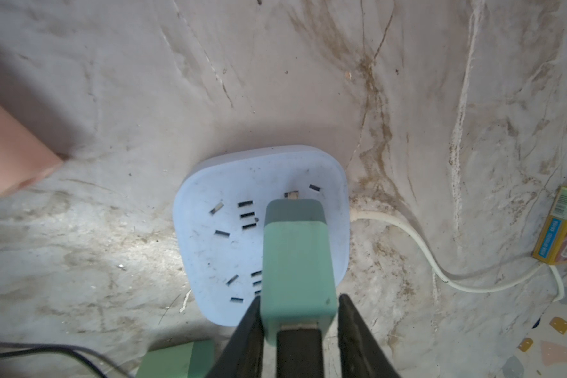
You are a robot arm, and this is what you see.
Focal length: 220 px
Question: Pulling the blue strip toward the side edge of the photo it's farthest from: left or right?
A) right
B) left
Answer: B

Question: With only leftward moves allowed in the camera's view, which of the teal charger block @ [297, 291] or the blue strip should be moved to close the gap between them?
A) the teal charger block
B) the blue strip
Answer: B

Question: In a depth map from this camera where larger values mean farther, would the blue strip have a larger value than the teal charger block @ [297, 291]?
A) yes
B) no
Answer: A

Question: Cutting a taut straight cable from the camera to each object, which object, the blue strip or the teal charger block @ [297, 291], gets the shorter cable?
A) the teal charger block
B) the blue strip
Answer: A

